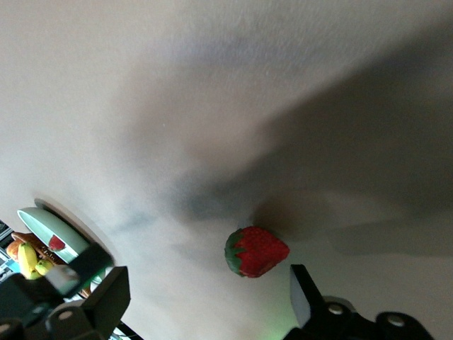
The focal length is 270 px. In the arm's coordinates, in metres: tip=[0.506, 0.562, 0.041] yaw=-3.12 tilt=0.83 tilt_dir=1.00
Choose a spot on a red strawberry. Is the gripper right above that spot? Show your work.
Red strawberry: pixel (253, 251)
Where the gripper would land: (226, 245)
Gap right in the picture ~ 0.018 m
Gap up in the picture ~ 0.007 m, ignoring height (the point only appears below the landing spot because of the viewpoint)
Picture right, in the arm's axes = (cos(yaw), sin(yaw)) = (cos(-3.12), sin(-3.12)) = (-1.000, -0.022)
Picture up, in the arm's axes = (-sin(yaw), cos(yaw)) = (0.022, -1.000)
Move = gap right * picture right + gap up * picture up = 0.018 * (-1.000, -0.022) + 0.007 * (0.022, -1.000) = (-0.018, -0.007) m
Target = tip + move = (0.506, 0.562) + (-0.018, -0.007) = (0.488, 0.555) m
Length of the move = sqrt((-0.018)**2 + (-0.007)**2) = 0.019 m
Lined up (within 0.02 m)? 0.019 < 0.02, so yes
